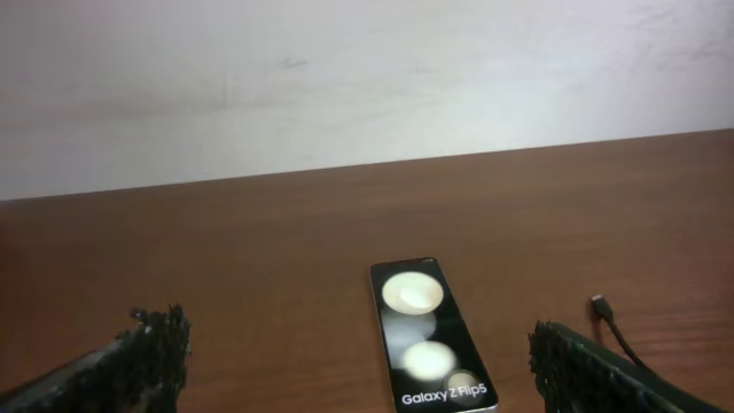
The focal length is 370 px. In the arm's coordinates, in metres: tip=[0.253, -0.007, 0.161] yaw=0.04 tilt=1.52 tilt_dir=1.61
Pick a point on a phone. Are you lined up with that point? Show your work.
Phone: pixel (439, 378)
Going straight down, the gripper lands: below the image
Error right in the image ≈ 0.039 m
Error up in the image ≈ 0.111 m
Image right, in the arm's axes = (cos(yaw), sin(yaw)) = (cos(0.04), sin(0.04)) = (0.999, 0.040)
Image up, in the arm's axes = (-sin(yaw), cos(yaw)) = (-0.040, 0.999)
Move = error right × image right + error up × image up = 0.039 × (0.999, 0.040) + 0.111 × (-0.040, 0.999) = (0.035, 0.112) m
New position = tip + move = (0.253, -0.007) + (0.035, 0.112) = (0.288, 0.105) m
Length of the move = √(0.035² + 0.112²) = 0.117 m
Lined up (within 0.02 m)? 0.117 ≥ 0.02, so no
